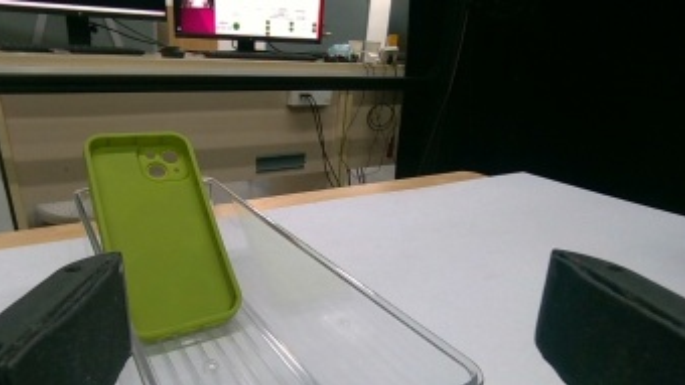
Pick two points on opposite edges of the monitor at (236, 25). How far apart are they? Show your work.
True span ≈ 61.3 cm
Edges: (174, 25), (323, 25)
Span in the image = 323 - 174 = 149 px
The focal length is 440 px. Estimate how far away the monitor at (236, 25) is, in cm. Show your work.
Depth = focal length * true span / span in the image = 440 * 61.3 / 149 = 181.0 cm
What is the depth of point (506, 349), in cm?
27.4
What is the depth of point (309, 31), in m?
1.820
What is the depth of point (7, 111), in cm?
120.2
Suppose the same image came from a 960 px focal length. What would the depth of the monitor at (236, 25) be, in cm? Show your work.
Depth = focal length * true span / span in the image = 960 * 61.3 / 149 = 395.0 cm
